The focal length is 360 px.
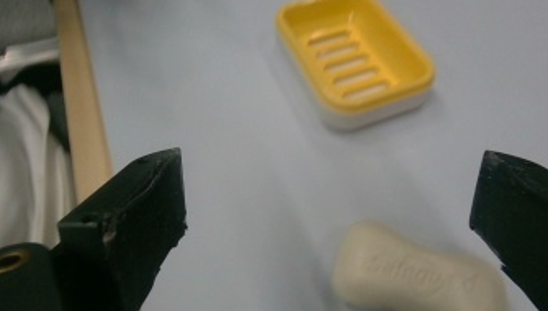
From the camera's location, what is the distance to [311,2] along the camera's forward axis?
31.2 cm

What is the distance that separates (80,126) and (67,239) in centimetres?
26.5

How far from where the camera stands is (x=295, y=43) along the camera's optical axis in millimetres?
284

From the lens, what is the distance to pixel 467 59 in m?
0.317

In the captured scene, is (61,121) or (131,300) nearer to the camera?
(131,300)

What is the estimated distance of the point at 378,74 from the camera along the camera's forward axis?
297 mm

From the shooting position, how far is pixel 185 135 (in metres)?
0.285

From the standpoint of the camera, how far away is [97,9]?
14.88 inches

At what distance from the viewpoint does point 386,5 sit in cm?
36.3

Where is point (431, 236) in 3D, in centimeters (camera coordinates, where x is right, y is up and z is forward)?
(10.4, -5.4, 23.1)

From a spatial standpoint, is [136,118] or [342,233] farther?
[136,118]

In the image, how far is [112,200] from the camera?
6.9cm

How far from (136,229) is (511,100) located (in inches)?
12.68

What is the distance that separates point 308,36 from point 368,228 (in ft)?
0.619

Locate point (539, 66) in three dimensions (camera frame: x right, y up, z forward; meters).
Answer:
(0.242, 0.081, 0.309)

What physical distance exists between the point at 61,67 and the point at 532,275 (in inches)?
14.81

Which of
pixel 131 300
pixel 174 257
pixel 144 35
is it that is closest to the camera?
pixel 131 300

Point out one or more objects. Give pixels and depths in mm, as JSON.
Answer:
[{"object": "yellow slotted soap dish", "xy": [355, 54], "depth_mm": 310}, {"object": "cream soap bar", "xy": [421, 282], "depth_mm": 186}]
